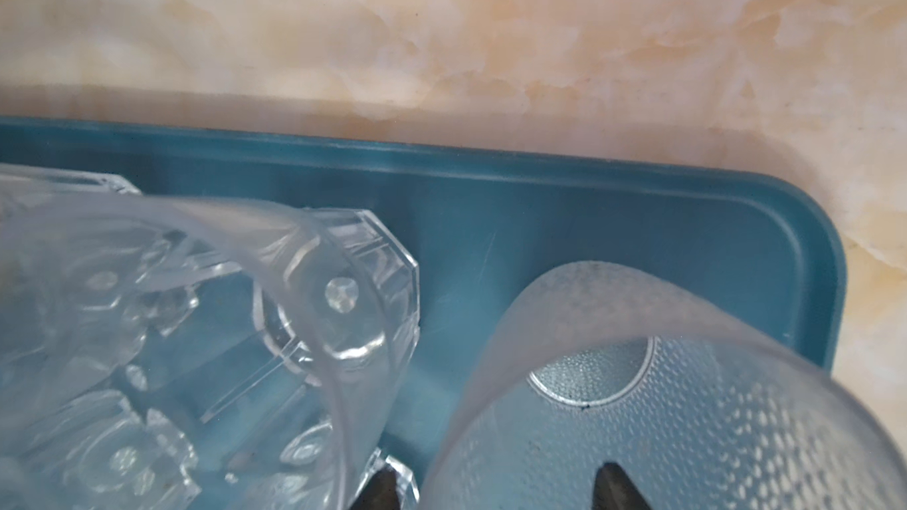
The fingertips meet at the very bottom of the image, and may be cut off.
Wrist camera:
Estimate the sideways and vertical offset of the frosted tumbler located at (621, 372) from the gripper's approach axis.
right 4.7 centimeters / down 2.5 centimeters

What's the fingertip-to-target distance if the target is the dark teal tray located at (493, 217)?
~8.5 centimeters

